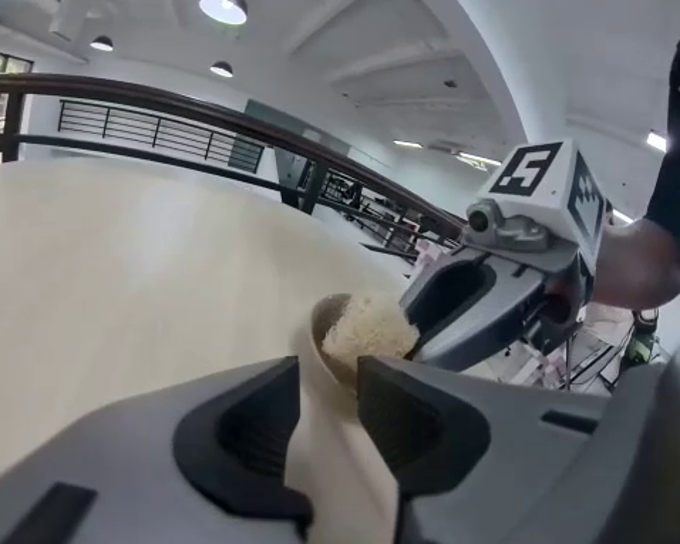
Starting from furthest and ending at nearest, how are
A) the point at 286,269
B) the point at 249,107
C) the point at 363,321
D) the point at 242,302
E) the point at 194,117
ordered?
1. the point at 249,107
2. the point at 194,117
3. the point at 286,269
4. the point at 242,302
5. the point at 363,321

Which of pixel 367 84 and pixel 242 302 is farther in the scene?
pixel 367 84

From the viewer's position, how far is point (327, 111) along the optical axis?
192.82 inches

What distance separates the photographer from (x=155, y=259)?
19.3 cm

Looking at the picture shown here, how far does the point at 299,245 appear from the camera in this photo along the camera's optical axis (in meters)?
0.403

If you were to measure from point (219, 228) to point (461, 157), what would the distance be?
7.118 m

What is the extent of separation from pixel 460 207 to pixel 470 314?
22.318 ft

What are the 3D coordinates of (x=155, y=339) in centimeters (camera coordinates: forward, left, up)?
(13.0, 13.8, -5.4)

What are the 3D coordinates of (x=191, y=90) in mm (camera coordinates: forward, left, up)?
(3149, 3230, 3908)

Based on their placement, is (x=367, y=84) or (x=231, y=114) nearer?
(x=231, y=114)

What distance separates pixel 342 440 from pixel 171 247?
27.2 cm

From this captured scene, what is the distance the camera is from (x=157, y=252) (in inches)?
7.95

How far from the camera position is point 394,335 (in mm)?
126

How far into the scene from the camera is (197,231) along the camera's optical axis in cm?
28.0

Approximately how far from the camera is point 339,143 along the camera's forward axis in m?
5.598

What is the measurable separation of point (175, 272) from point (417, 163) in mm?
7376

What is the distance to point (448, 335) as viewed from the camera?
0.395 ft

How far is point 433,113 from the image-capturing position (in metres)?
4.270

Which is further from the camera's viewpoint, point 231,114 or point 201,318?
point 231,114

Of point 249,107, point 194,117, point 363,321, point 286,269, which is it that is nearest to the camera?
point 363,321

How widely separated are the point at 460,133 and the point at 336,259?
6331mm

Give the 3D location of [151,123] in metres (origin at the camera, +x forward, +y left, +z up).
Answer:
(3.092, 4.110, 3.182)

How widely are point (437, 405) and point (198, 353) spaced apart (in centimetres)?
16.4
